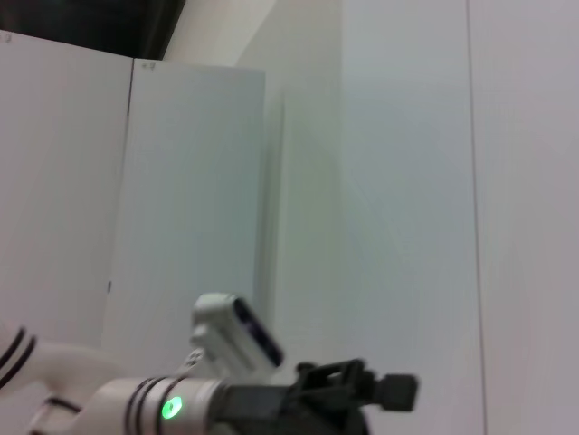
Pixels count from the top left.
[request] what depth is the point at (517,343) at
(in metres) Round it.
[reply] 0.6 metres.
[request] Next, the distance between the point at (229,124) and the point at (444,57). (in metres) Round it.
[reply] 0.8 metres.
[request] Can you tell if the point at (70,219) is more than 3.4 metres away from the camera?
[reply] Nope.
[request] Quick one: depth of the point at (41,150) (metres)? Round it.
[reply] 1.4 metres.
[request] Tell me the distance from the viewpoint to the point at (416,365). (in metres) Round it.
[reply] 0.8 metres.
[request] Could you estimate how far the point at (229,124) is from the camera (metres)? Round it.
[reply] 1.5 metres.
